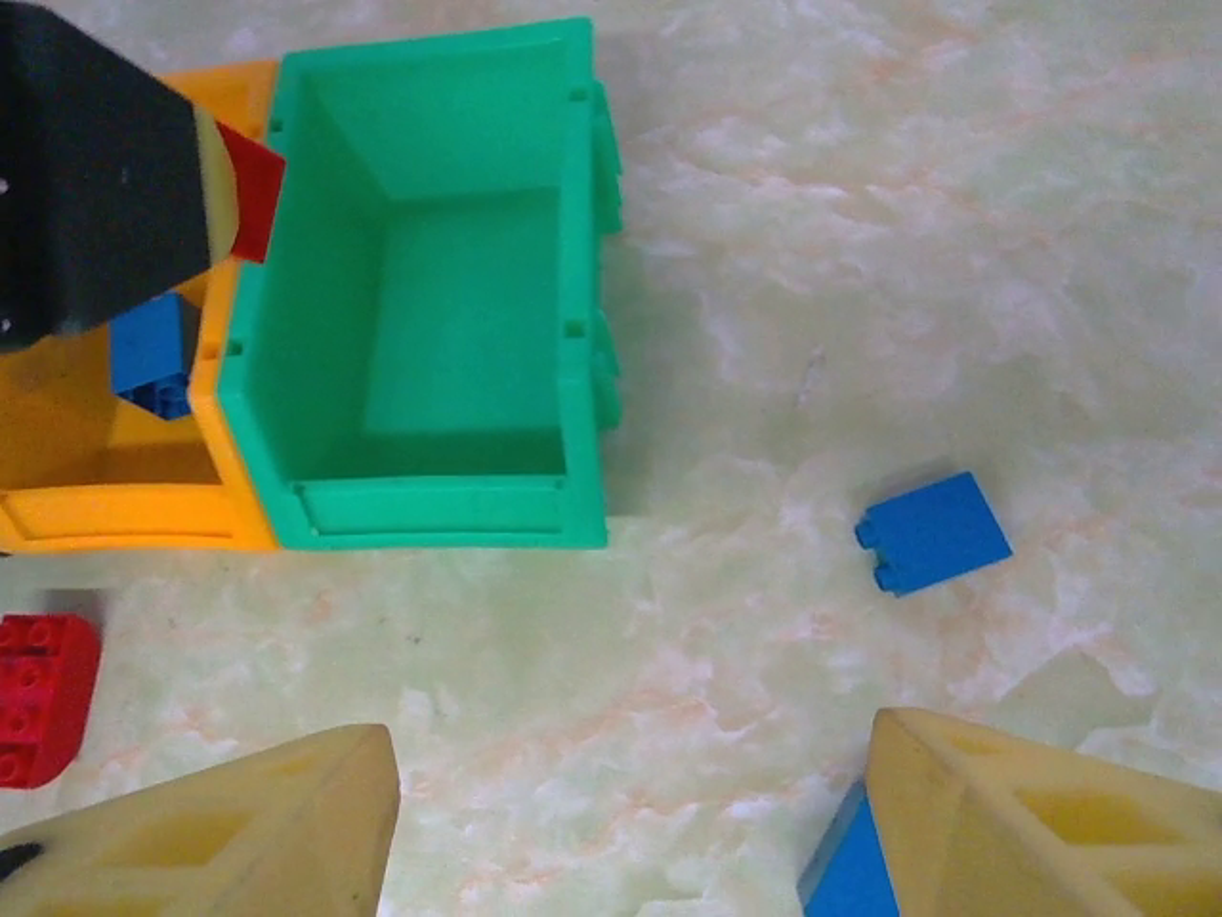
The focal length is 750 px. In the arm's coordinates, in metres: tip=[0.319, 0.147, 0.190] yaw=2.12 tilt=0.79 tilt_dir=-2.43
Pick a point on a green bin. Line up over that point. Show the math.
Green bin: at (430, 287)
Spot straight below the gripper: (716, 733)
Gap right in the picture ≈ -0.111 m
Gap up in the picture ≈ 0.186 m
Picture right, in the arm's axes = (cos(yaw), sin(yaw)) = (cos(2.12), sin(2.12)) = (-0.522, 0.853)
Picture up, in the arm's axes = (-sin(yaw), cos(yaw)) = (-0.853, -0.522)
Move = gap right × picture right + gap up × picture up = -0.111 × (-0.522, 0.853) + 0.186 × (-0.853, -0.522) = (-0.101, -0.192) m
New position = tip + move = (0.319, 0.147) + (-0.101, -0.192) = (0.218, -0.045) m
Distance to move = √((-0.101)² + (-0.192)²) = 0.217 m
Already lined up (within 0.02 m)? 0.217 ≥ 0.02, so no
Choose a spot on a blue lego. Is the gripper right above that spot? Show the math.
Blue lego: at (930, 533)
Spot straight below the gripper: (716, 733)
Gap right in the picture ≈ 0.078 m
Gap up in the picture ≈ 0.062 m
Picture right, in the arm's axes = (cos(yaw), sin(yaw)) = (cos(2.12), sin(2.12)) = (-0.522, 0.853)
Picture up, in the arm's axes = (-sin(yaw), cos(yaw)) = (-0.853, -0.522)
Move = gap right × picture right + gap up × picture up = 0.078 × (-0.522, 0.853) + 0.062 × (-0.853, -0.522) = (-0.094, 0.034) m
New position = tip + move = (0.319, 0.147) + (-0.094, 0.034) = (0.225, 0.181) m
Distance to move = √((-0.094)² + 0.034²) = 0.100 m
Lined up (within 0.02 m)? 0.100 ≥ 0.02, so no
